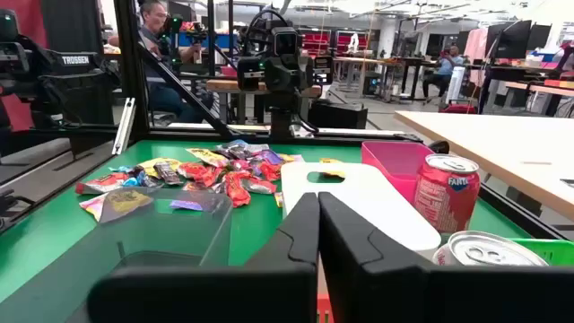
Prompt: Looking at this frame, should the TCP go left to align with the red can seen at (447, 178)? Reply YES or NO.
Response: NO

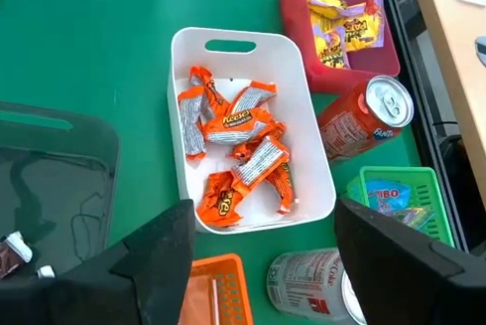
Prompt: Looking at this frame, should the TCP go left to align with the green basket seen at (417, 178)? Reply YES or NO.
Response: NO

